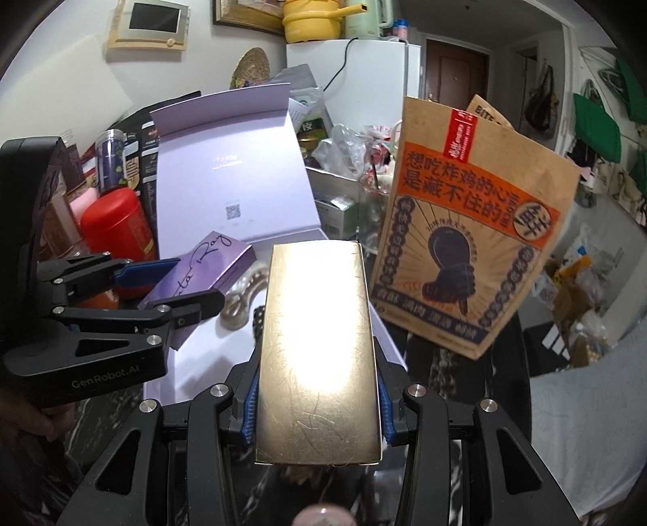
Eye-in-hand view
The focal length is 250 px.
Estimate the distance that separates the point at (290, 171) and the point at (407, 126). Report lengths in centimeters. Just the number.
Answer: 21.3
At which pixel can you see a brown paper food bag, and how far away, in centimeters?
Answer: (469, 227), 17.3 centimeters
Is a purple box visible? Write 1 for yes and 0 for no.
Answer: 1
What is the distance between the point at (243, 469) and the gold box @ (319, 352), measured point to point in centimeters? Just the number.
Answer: 17.3
